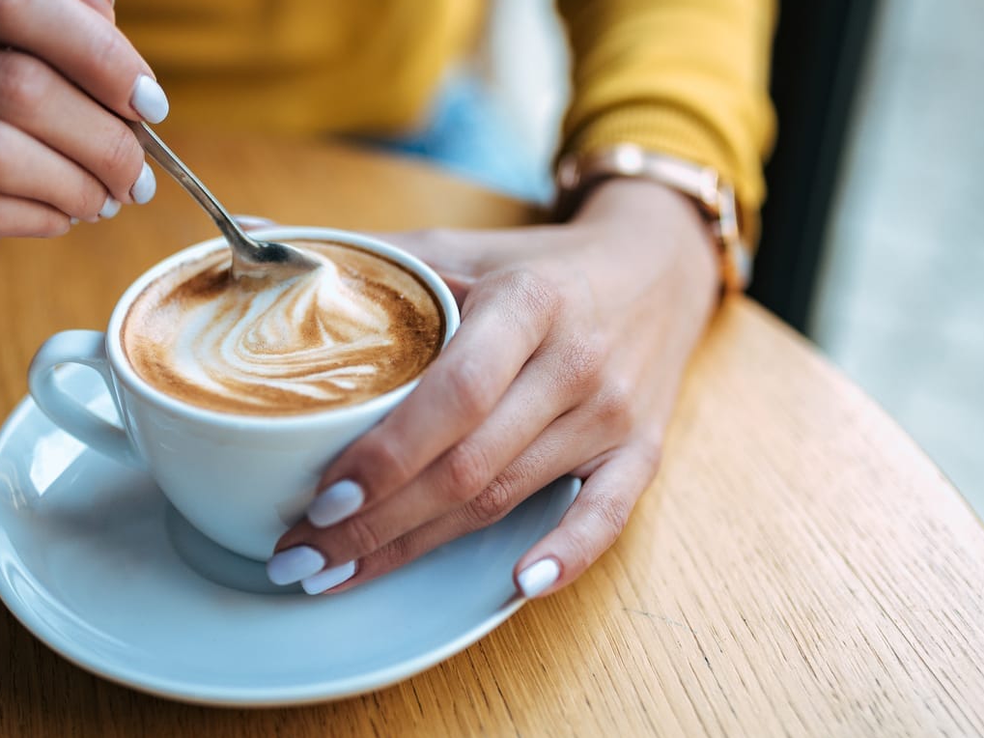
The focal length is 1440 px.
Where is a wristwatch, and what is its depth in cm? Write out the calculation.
Pixel: (670, 178)
Endpoints: (563, 156), (751, 257)
Size in pixels = sqrt((751 - 563)^2 + (257 - 156)^2) = 213 px
True size: about 7.1 cm
Depth = focal length * true size / size in pixels = 1440 * 7.1 / 213 = 48.0 cm
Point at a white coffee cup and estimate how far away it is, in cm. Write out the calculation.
Pixel: (217, 443)
Endpoints: (56, 425), (403, 400)
Size in pixels = sqrt((403 - 56)^2 + (425 - 400)^2) = 348 px
True size: about 8.2 cm
Depth = focal length * true size / size in pixels = 1440 * 8.2 / 348 = 33.9 cm
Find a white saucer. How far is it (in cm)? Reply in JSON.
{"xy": [208, 626], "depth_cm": 34.3}
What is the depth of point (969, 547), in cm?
37.5
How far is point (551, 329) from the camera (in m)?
0.379
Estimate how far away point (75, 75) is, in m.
0.354
